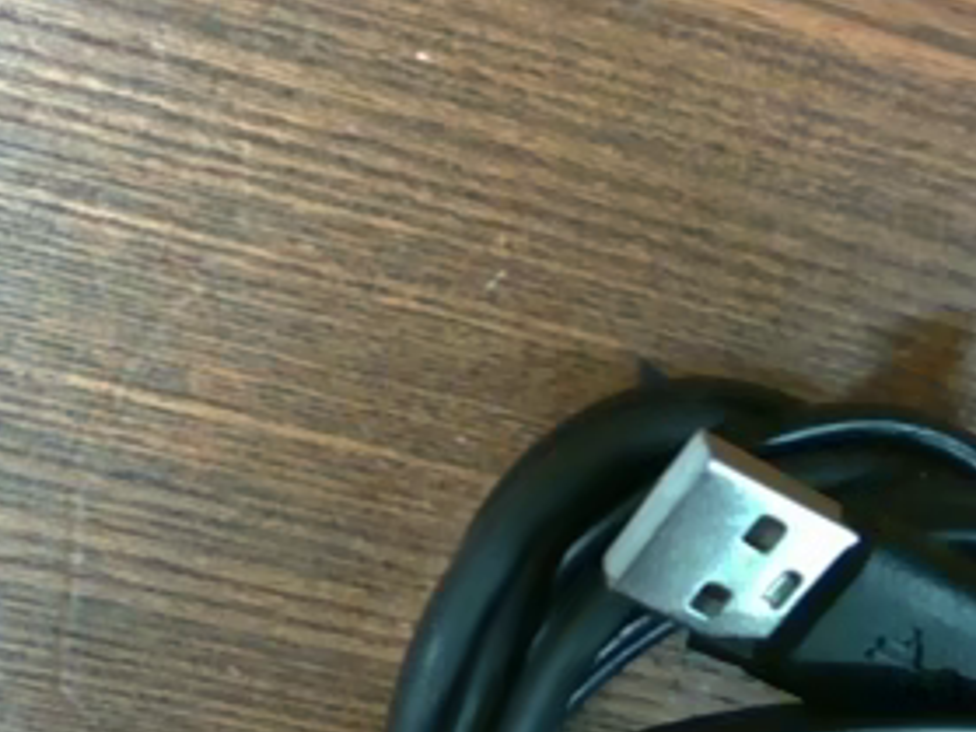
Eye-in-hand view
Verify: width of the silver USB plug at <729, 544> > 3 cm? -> Nope.
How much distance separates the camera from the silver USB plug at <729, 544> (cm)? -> 8.6 cm.
